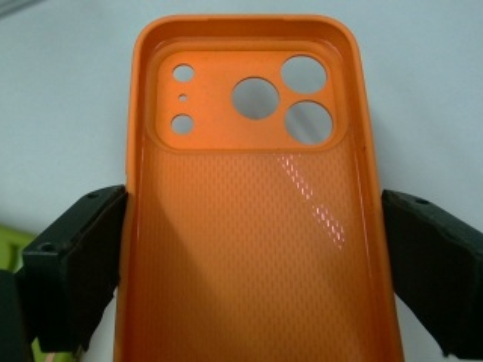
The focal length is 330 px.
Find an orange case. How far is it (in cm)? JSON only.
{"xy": [255, 284], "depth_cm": 8.5}
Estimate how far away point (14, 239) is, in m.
0.129
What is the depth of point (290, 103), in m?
0.100
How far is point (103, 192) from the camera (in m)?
0.084
